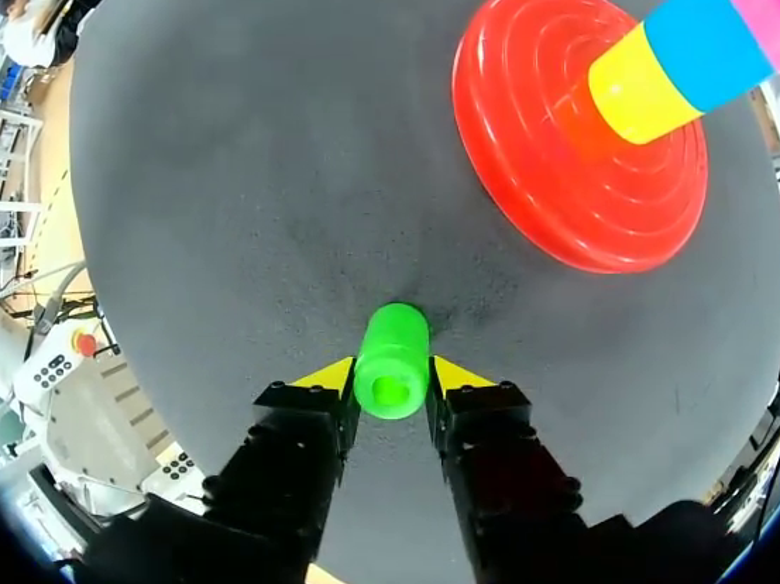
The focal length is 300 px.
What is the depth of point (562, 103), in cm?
10.2
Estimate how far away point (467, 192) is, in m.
0.13
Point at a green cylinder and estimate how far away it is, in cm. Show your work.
Pixel: (394, 357)
Edges: (357, 360), (428, 362)
Span in pixels = √((428 − 357)² + (362 − 360)²) = 71 px
Actual span ≈ 2.1 cm
Distance from the camera = focal length × actual span / span in pixels = 300 × 2.1 / 71 = 8.9 cm
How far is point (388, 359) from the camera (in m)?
0.08
